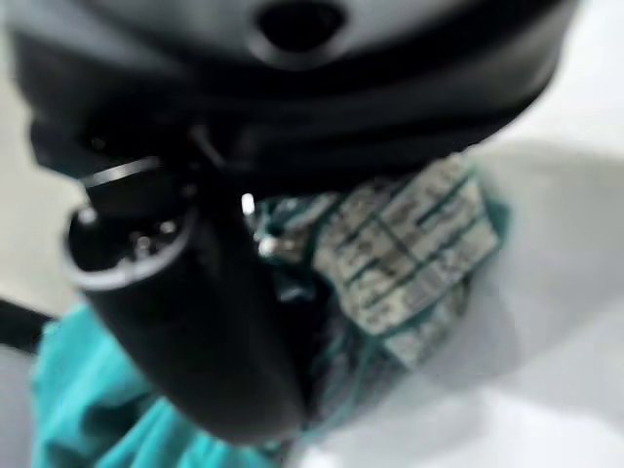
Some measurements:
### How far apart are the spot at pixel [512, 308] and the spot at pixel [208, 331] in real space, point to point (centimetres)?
about 8.6 cm

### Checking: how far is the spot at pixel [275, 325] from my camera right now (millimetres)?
about 87 mm

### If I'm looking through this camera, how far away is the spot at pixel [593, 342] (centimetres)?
about 7.2 cm

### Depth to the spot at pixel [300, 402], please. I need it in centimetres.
about 9.9 cm

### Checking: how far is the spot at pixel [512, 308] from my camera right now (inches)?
about 3.4 in

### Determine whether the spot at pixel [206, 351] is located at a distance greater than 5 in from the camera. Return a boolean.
false

